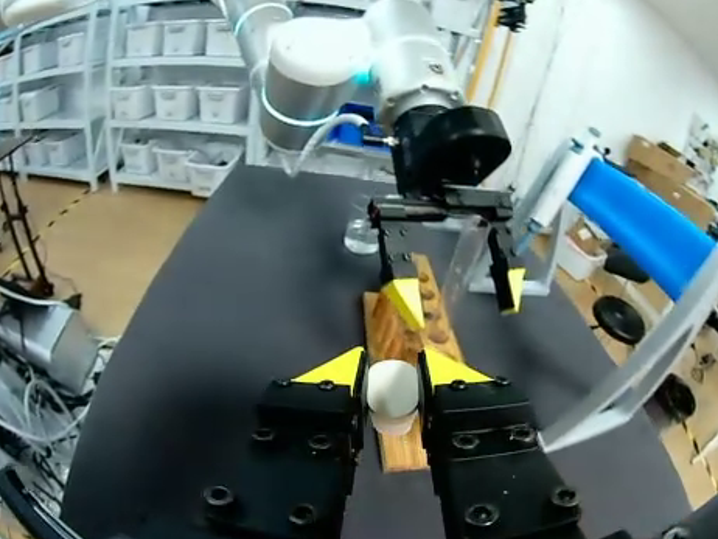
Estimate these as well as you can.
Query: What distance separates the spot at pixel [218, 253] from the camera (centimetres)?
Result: Maybe 47.5 cm.
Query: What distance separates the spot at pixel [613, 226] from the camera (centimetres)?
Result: Maybe 27.3 cm.
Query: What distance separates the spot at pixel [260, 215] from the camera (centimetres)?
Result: Maybe 58.8 cm.
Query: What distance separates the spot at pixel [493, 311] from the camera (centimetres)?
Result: Maybe 47.2 cm.
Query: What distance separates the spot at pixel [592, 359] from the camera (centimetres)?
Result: Maybe 40.0 cm.
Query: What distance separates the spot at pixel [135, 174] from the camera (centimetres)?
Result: Maybe 189.9 cm.
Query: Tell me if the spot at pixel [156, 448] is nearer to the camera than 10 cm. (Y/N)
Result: N
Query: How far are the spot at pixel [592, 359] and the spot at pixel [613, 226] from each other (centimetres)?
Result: Somewhere around 24.4 cm.
